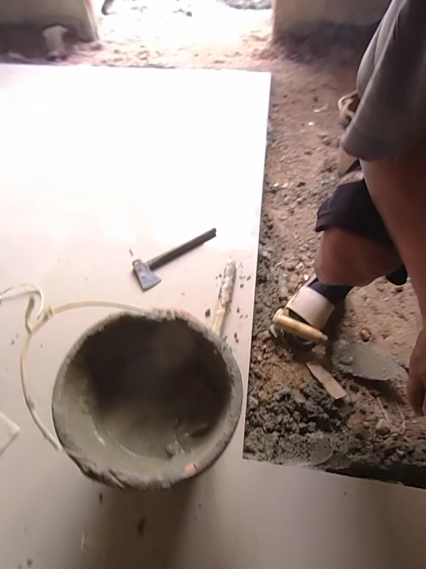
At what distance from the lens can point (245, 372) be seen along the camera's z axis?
588mm

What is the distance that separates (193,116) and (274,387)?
170.8 cm

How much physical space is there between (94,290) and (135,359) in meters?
0.286

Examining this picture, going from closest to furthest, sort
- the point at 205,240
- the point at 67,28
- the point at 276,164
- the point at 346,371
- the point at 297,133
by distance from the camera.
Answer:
the point at 346,371 → the point at 205,240 → the point at 276,164 → the point at 297,133 → the point at 67,28

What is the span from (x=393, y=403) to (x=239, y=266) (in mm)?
490

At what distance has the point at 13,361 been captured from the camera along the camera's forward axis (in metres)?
0.613

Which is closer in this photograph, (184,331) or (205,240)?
(184,331)

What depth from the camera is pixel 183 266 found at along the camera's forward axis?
75.2 cm

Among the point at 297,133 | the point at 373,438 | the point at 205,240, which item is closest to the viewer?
the point at 373,438

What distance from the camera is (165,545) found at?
0.421 metres

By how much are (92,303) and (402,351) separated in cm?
69.6

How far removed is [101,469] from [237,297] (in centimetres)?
46.4

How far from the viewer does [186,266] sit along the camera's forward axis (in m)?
0.753

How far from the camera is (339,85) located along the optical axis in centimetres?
137.7

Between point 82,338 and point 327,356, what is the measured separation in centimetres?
54.8

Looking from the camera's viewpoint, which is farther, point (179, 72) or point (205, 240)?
point (179, 72)

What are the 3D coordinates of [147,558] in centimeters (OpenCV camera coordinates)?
(-10.7, 45.9, 40.5)

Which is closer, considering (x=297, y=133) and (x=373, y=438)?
(x=373, y=438)

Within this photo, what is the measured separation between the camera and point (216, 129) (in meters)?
1.719

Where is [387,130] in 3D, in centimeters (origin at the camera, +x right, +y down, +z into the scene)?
(13.8, -11.9, 21.2)

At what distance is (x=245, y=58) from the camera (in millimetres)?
1614

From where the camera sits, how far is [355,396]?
1.881 feet

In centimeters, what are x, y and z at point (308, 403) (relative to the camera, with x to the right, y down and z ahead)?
(21.6, 27.1, 56.5)
